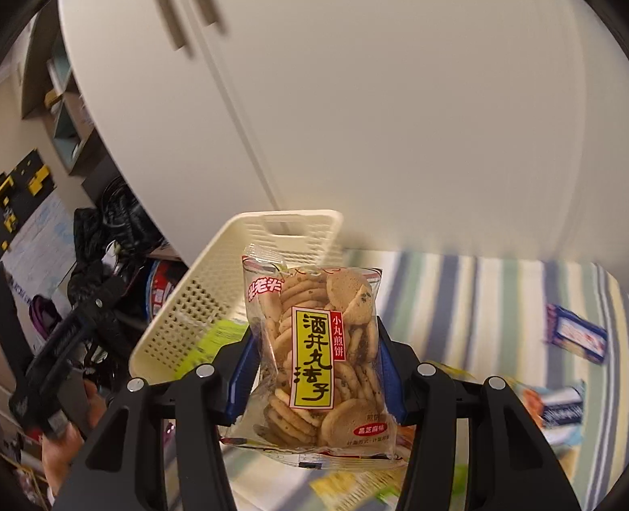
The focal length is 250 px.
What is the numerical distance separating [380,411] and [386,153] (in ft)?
0.897

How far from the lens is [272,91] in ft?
0.840

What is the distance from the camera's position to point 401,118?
23.2 cm

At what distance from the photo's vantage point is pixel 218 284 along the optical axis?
14.17 inches

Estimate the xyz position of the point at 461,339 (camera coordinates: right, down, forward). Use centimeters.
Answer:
(17.7, 10.0, 24.9)

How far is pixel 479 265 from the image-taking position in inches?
12.07

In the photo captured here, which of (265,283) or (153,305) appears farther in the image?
(153,305)

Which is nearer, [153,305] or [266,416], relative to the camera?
[266,416]

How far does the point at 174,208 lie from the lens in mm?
531

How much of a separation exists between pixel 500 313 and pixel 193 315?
0.422 m

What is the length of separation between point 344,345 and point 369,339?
1.2 centimetres

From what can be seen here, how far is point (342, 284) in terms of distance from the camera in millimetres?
110

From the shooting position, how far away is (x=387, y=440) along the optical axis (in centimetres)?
7.7

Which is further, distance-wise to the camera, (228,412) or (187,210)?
(187,210)

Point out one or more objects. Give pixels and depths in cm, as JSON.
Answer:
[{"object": "basket", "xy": [188, 308], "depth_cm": 31.3}, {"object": "striped cloth", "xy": [478, 300], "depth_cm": 27.5}, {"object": "seaweed packet", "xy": [220, 336], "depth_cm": 29.3}]

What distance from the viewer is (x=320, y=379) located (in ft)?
0.276

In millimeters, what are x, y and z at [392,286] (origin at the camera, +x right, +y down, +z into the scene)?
(109, 43, 333)

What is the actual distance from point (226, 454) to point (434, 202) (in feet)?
1.325
